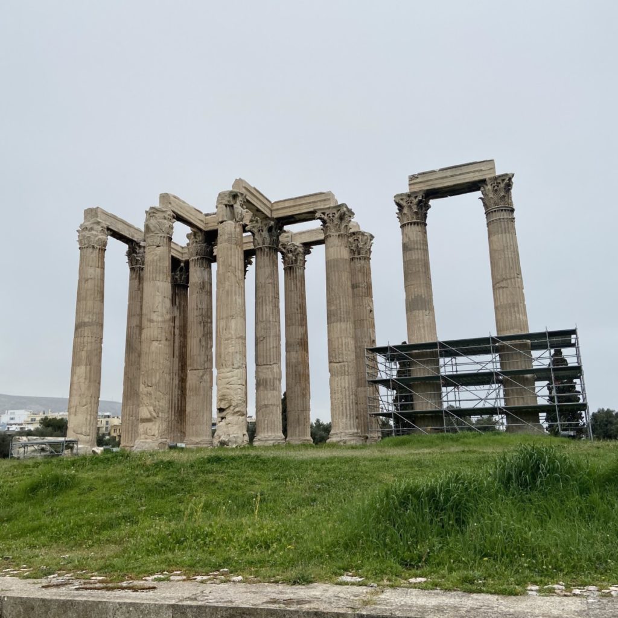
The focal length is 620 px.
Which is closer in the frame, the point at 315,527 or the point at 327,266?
the point at 315,527

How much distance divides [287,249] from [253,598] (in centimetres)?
3227

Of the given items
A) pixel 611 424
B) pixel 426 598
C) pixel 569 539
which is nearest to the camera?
pixel 426 598

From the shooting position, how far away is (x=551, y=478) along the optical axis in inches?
400

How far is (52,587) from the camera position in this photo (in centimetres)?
731

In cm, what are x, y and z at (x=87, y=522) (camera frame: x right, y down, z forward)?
(-477, 459, 1343)

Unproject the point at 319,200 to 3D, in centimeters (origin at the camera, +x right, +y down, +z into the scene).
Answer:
(57, -584, 3362)

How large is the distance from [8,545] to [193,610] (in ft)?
27.2

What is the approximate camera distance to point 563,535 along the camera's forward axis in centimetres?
823

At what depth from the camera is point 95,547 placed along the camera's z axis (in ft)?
37.8

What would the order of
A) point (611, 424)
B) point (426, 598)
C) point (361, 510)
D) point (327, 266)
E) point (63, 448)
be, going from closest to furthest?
point (426, 598), point (361, 510), point (63, 448), point (327, 266), point (611, 424)

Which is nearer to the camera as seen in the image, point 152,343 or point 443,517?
point 443,517

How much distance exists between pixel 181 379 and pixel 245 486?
2386cm

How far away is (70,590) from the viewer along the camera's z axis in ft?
23.1

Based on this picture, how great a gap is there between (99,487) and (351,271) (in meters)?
23.7

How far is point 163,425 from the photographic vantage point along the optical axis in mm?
28547

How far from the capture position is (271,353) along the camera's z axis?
32.5 meters

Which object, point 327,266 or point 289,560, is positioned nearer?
point 289,560

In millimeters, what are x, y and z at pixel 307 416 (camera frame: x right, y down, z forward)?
(-85, 6046, 35031)

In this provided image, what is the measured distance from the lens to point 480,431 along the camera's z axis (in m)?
29.0

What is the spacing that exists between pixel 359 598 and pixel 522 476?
5.27 metres

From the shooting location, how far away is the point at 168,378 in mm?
29891

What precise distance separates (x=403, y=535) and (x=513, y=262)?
960 inches
